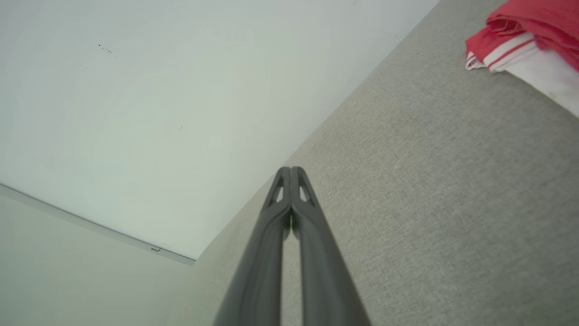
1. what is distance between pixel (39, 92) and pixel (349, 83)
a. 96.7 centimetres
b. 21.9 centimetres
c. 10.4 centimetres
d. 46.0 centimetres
a
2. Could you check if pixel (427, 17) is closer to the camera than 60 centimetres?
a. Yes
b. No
a
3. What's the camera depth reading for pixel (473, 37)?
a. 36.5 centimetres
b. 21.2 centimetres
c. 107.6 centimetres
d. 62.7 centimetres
b
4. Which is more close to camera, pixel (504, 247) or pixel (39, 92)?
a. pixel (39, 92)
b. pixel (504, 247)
b
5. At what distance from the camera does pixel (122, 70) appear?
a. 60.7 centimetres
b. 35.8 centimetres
a
